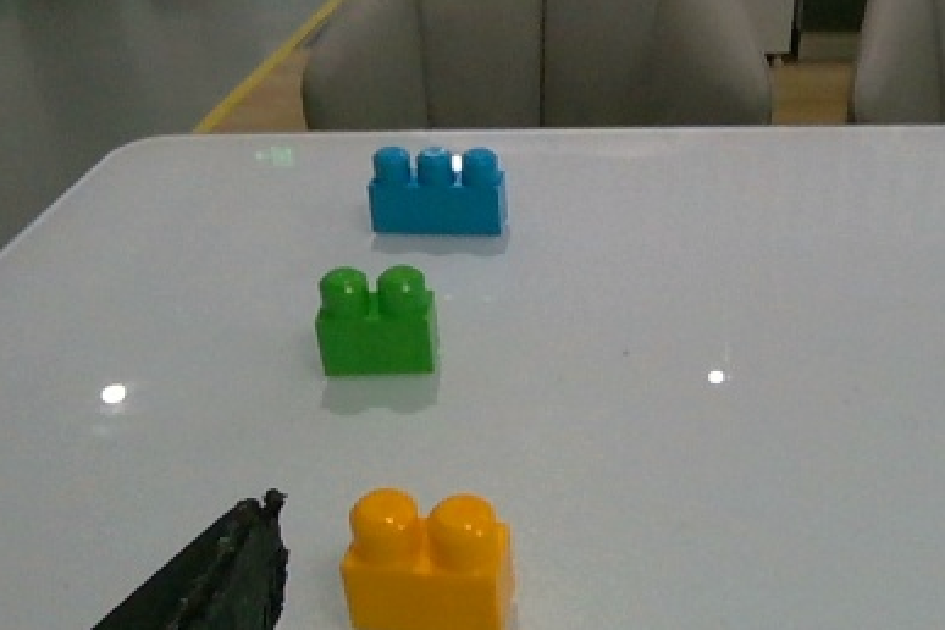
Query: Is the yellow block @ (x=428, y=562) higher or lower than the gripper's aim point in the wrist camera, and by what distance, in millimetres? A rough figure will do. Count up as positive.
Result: -216
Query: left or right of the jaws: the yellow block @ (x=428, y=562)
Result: left
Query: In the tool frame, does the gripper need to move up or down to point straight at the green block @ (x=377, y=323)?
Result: down
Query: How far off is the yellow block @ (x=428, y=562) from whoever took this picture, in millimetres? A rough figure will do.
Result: 379
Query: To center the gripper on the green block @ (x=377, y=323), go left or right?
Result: left
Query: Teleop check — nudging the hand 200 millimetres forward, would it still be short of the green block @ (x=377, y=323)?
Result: Yes.
